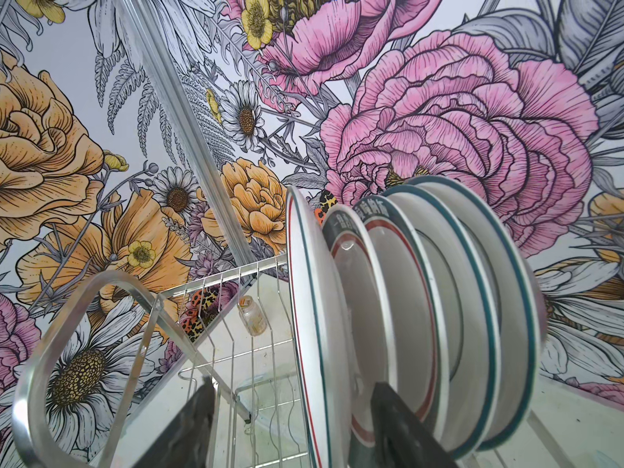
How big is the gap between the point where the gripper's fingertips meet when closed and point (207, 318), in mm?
685

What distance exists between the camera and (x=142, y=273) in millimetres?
538

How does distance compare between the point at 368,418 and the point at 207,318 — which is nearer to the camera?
the point at 368,418

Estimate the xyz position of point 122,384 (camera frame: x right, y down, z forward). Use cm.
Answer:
(-41.8, 30.9, 53.5)

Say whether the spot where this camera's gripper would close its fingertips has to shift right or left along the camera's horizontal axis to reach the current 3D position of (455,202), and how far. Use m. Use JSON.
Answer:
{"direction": "right", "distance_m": 0.087}

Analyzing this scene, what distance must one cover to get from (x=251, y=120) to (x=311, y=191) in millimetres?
168

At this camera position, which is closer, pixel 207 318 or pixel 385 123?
pixel 385 123

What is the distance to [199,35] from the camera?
446 millimetres

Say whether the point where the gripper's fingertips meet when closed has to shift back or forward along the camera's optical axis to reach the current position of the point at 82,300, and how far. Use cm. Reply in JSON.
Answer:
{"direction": "forward", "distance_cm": 10.6}

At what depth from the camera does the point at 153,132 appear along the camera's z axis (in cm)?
52.0

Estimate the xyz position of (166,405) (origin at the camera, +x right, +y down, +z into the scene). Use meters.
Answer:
(-0.313, 0.344, 0.526)

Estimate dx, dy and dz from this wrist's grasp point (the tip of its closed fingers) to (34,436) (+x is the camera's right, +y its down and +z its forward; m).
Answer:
(-0.163, 0.060, 0.049)

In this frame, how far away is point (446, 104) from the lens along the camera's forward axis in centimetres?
33.3

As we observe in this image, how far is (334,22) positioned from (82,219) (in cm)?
49.8

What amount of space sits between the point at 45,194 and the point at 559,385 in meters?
0.90

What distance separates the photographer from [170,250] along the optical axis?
1.918 ft

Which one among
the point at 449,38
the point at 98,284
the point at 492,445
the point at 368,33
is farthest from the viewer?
the point at 368,33

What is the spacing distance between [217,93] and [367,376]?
0.52m

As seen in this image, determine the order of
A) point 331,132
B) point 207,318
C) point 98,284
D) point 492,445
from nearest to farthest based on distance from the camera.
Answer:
point 492,445 → point 98,284 → point 331,132 → point 207,318

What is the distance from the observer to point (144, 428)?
0.50 meters

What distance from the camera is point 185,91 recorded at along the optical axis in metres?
0.53

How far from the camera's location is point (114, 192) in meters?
0.47

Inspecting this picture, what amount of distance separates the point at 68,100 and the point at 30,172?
0.401 ft

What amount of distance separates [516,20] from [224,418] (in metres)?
0.68

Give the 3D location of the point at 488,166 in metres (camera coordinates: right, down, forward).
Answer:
(0.217, -0.077, 0.346)

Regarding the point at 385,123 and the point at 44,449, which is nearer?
the point at 44,449

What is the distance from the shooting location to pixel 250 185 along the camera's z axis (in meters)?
0.60
